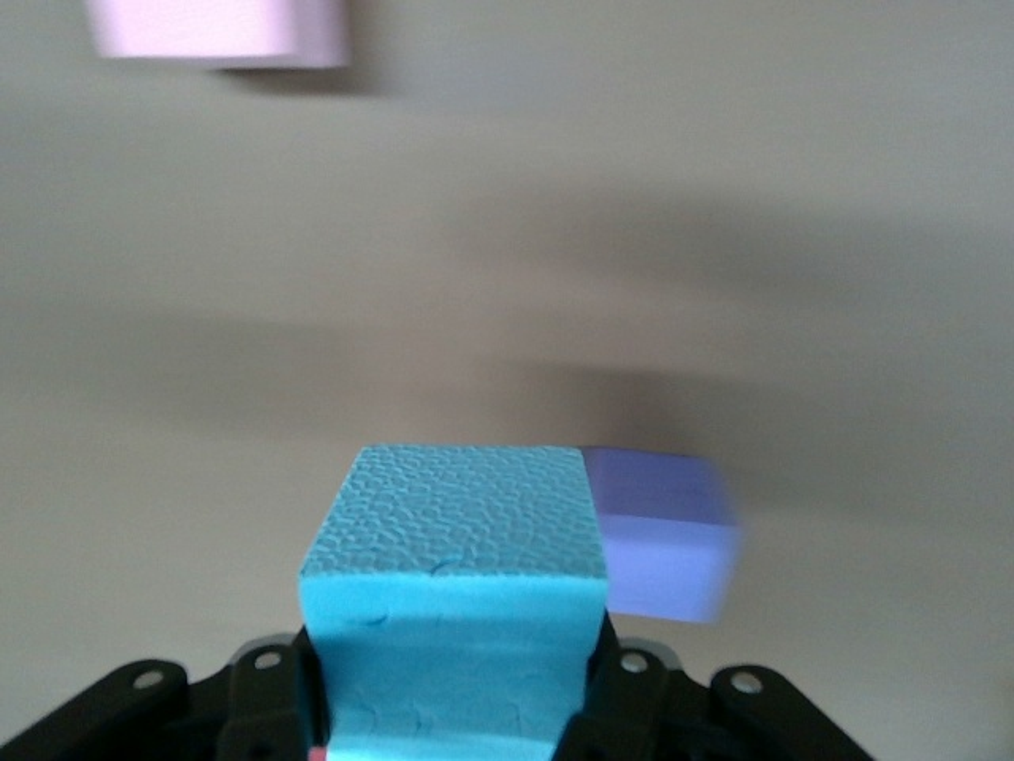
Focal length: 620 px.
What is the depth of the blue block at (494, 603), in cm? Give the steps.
Physical size ≈ 5.8 cm
Edge pixels: (301, 603), (604, 603)
Size in the image = 604 - 301 = 303 px
Distance = focal length * physical size / size in the image = 620 * 5.8 / 303 = 11.9 cm
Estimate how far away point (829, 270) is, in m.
0.282
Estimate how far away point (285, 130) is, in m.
0.272
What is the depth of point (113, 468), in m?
0.358
